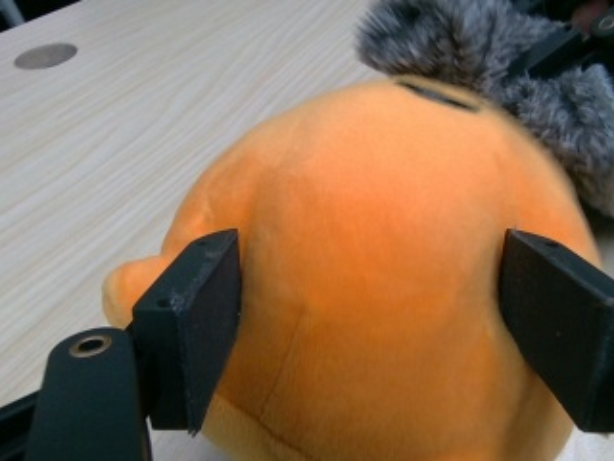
Q: checking depth order, the cloth at (524,87) or the spot at (265,204) nearer the camera?
A: Comparing the cloth at (524,87) and the spot at (265,204), the smaller distance from the camera belongs to the spot at (265,204).
Q: Please tell me the depth of the spot at (478,89) as seen from the camera. (Unit: cm)
A: From the viewpoint of this photo, the spot at (478,89) is 14.5 cm away.
Q: What depth does the camera see the spot at (440,273) at (cm)?
A: The range from the camera to the spot at (440,273) is 8.6 cm.
Q: Depth of the spot at (296,241) from the viewer (cm)?
A: In camera coordinates, the spot at (296,241) has a depth of 8.9 cm.
